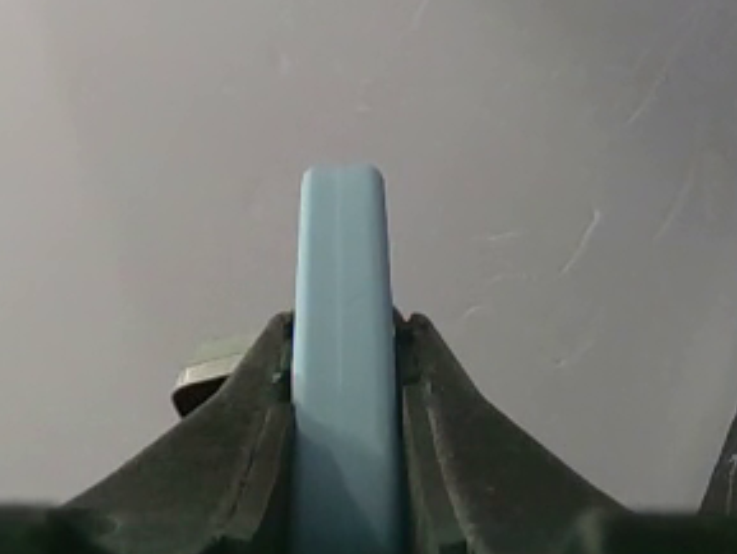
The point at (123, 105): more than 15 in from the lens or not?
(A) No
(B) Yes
(B) Yes
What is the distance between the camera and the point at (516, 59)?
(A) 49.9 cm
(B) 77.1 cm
(B) 77.1 cm
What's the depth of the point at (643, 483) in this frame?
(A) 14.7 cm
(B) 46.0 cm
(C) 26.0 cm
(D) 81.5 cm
(D) 81.5 cm
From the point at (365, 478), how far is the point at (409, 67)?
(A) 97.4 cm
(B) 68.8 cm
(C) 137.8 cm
(B) 68.8 cm
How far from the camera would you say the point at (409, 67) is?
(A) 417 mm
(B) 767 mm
(B) 767 mm
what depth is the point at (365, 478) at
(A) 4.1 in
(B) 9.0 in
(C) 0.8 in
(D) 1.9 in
(A) 4.1 in
